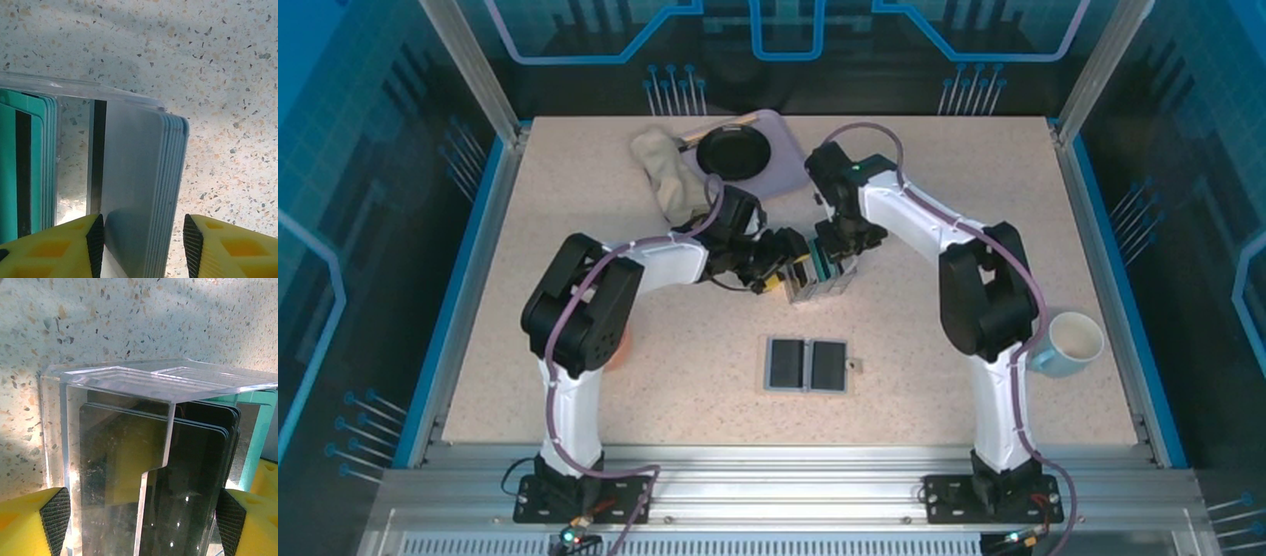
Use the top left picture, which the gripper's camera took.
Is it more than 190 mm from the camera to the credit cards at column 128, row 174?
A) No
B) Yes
A) No
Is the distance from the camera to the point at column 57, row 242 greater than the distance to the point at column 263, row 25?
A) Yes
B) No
B) No
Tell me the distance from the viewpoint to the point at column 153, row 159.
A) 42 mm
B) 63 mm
B) 63 mm
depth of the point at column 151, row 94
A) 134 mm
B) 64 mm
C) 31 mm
A) 134 mm
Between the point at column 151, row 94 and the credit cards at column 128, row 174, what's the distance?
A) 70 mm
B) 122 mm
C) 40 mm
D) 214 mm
A) 70 mm
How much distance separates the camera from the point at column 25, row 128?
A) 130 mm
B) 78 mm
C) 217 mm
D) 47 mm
B) 78 mm
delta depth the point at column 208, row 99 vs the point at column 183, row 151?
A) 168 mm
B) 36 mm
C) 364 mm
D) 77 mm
D) 77 mm
